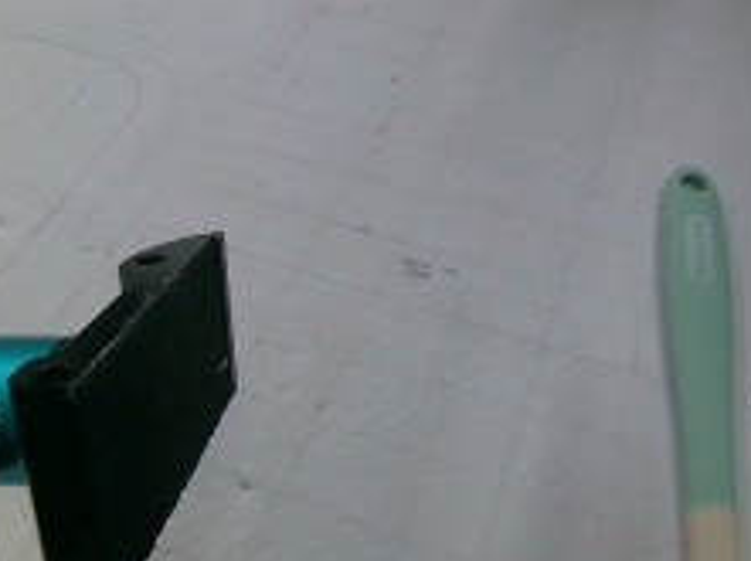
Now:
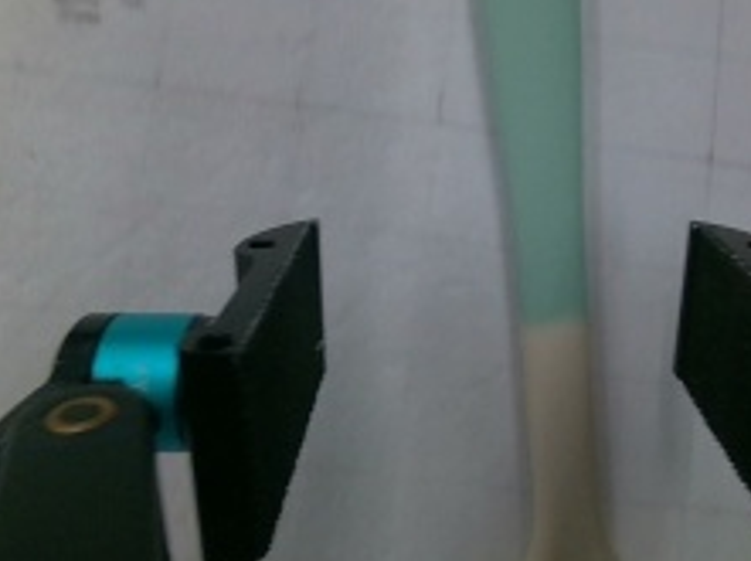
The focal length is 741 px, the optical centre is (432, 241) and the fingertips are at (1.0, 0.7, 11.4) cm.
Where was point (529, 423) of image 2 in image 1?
out of view
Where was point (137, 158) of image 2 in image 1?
[435, 355]
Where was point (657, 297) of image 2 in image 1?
out of view
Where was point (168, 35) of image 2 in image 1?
[468, 292]
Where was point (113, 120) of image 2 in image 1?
[426, 332]
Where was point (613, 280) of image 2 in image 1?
out of view
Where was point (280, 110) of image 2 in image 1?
[530, 345]
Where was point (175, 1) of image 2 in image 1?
[475, 276]
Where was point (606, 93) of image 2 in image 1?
[749, 373]
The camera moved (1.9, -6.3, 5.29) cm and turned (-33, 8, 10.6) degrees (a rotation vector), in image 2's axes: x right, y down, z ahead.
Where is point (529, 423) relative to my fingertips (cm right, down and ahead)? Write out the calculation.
Same point in image 1: out of view, so can't triangulate
Depth by eye ≈ 12.2 cm
Right of the camera = (x - centre x) × depth / focal length = (529 - 432) × 12.2 / 741 = 1.6 cm
Down from the camera = (y - centre y) × depth / focal length = (423 - 241) × 12.2 / 741 = 3.0 cm
From the fingertips = (right, down, depth) - fingertips = (1.6, 3.0, 12.2) - (1.0, 0.7, 11.4) = (0.6, 2.3, 0.8) cm
Is that point where the fingertips would close? no
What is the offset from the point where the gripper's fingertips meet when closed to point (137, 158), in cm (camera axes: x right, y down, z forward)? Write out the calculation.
Same point in image 1: (435, 355)
Lens distortion: small
Without the rotation = (435, 355) rotated by (33, -8, -10.6) degrees = (304, -84)
Disparity in y = -84 - 158 = -242 px
Pixels from centre = -84 - 241 = -325 px
Depth = (focal length × move down - pixels from centre × move ahead) / disparity = (741 × (-6.3) - (-325) × 5.29) / (-242) = (-4668.3 - (-1719.25)) / (-242) = -2949.05 / (-242) = 12.2 cm
Right of the camera = (x - centre x) × depth / focal length = (137 - 432) × 12.2 / 741 = -4.9 cm
Down from the camera = (y - centre y) × depth / focal length = (158 - 241) × 12.2 / 741 = -1.4 cm
From the fingertips = (right, down, depth) - fingertips = (-4.9, -1.4, 12.2) - (1.0, 0.7, 11.4) = (-5.9, -2.1, 0.8) cm
Is that point where the fingertips would close? no
